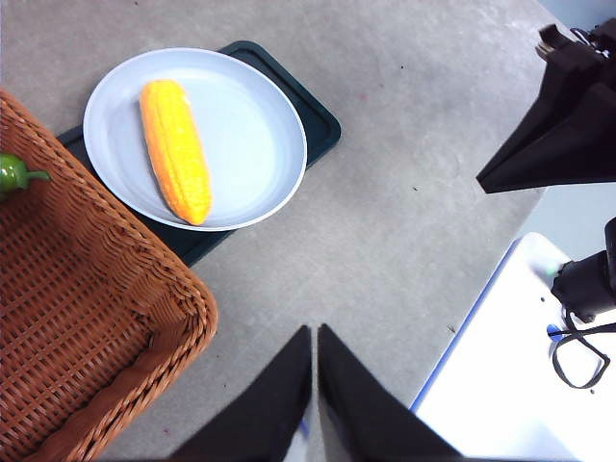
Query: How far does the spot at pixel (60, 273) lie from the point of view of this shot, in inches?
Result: Around 13.5 in.
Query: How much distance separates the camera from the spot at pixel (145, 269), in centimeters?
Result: Around 32.9 cm.
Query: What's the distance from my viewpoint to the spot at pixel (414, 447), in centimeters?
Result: Around 6.8 cm.
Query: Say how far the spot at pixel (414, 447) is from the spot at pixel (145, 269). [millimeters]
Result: Around 297 mm.
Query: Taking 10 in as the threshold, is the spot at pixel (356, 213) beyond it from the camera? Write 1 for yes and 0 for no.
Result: 1
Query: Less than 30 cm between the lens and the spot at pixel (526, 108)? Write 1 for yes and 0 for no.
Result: 0
